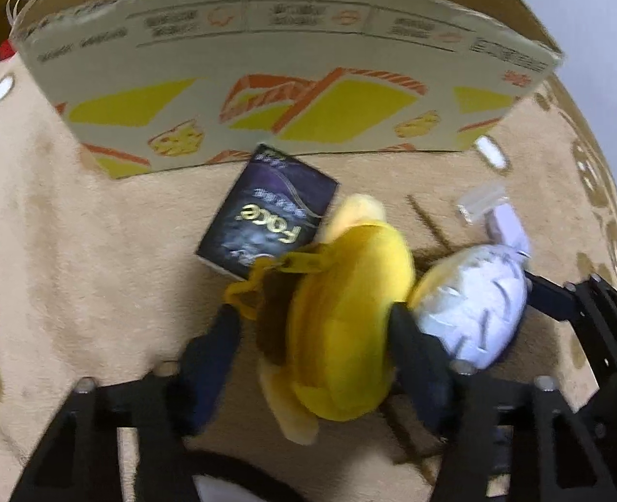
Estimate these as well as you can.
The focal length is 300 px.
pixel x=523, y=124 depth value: 210 millimetres
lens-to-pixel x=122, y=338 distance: 124 millimetres
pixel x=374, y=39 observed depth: 84 millimetres
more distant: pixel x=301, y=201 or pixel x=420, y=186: Pixel x=420, y=186
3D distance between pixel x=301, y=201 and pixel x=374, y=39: 77 millimetres
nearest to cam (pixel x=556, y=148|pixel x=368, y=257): Pixel x=368, y=257
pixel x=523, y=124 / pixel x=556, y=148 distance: 52 millimetres
